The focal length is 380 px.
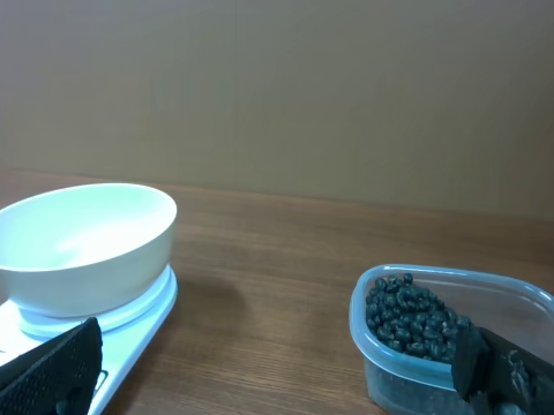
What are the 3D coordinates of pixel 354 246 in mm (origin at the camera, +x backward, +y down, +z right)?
(-497, 51, 104)

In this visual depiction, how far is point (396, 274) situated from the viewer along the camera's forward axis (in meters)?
0.318

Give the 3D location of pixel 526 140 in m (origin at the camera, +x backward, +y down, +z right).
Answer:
(-0.532, -0.098, 0.363)

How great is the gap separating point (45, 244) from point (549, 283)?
1.817 feet

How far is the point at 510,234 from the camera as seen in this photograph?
52.6cm

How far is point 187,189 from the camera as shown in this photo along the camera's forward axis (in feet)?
2.181

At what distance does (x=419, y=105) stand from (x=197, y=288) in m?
0.405

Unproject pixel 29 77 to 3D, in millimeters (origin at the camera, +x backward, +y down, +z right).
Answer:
(-670, -232, -442)

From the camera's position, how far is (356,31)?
20.69 inches

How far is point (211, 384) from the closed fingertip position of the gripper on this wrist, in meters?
0.239

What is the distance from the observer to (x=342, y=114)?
57.7 cm

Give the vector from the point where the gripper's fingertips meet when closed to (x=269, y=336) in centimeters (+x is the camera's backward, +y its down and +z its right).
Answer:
(-25.5, 8.6, -0.8)

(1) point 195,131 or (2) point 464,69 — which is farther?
(1) point 195,131

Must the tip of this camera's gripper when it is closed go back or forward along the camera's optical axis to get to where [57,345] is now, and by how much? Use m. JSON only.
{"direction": "back", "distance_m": 0.017}

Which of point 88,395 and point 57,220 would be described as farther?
point 57,220

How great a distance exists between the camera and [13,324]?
32.6 cm

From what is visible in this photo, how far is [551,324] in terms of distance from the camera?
0.925ft

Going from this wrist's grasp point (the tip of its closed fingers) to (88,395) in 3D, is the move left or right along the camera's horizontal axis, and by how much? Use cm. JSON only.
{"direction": "left", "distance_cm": 4.6}

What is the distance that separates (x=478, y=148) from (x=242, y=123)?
14.44 inches

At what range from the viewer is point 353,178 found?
0.614m

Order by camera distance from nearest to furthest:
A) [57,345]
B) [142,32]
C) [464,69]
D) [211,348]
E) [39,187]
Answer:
[57,345], [211,348], [464,69], [142,32], [39,187]

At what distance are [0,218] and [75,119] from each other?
0.399 meters

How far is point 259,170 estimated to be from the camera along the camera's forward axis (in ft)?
2.118

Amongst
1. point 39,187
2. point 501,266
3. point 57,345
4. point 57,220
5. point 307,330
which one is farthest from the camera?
point 39,187

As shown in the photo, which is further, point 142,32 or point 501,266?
point 142,32

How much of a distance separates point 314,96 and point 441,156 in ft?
0.708

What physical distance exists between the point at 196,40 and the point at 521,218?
22.71 inches
